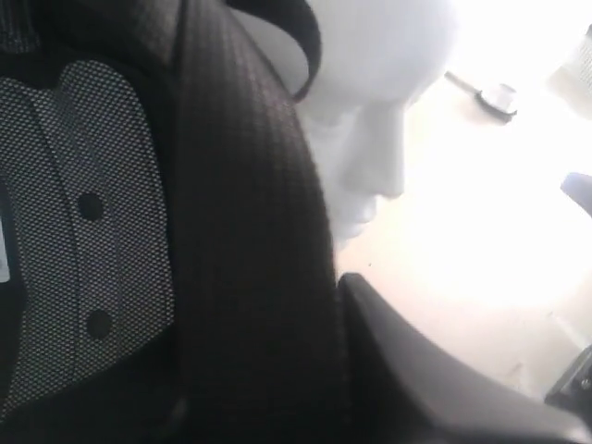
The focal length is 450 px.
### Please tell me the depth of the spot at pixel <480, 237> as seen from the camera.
about 590 mm

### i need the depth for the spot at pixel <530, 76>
about 954 mm

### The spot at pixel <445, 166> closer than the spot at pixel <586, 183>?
no

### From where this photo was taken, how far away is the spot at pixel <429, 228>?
about 571 mm

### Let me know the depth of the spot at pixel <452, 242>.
about 572 mm

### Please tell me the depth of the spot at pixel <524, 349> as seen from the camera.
about 501 mm

